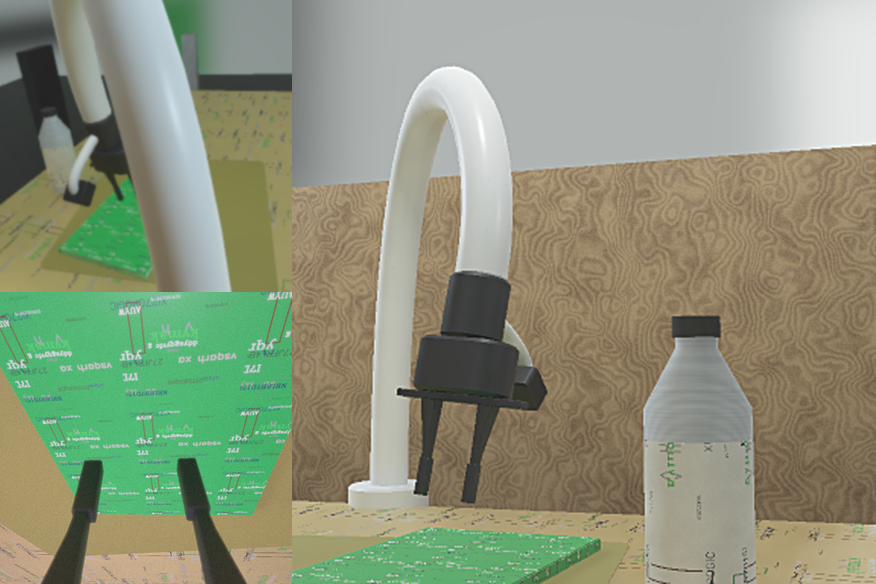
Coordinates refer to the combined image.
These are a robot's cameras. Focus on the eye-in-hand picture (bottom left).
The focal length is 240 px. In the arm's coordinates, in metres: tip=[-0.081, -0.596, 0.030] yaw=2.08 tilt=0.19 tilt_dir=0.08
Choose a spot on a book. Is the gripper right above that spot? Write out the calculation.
Book: at (152, 385)
Going straight down, the gripper lands at: (144, 408)
Gap right in the picture ≈ 0.004 m
Gap up in the picture ≈ 0.017 m
Picture right, in the arm's axes = (cos(yaw), sin(yaw)) = (cos(2.08), sin(2.08)) = (-0.487, 0.873)
Picture up, in the arm's axes = (-sin(yaw), cos(yaw)) = (-0.873, -0.487)
Move = gap right × picture right + gap up × picture up = 0.004 × (-0.487, 0.873) + 0.017 × (-0.873, -0.487) = (-0.017, -0.005) m
Target = tip + move = (-0.081, -0.596) + (-0.017, -0.005) = (-0.098, -0.601) m
Distance to move = √((-0.017)² + (-0.005)²) = 0.018 m
Lined up (within 0.02 m)? 0.018 < 0.02, so yes
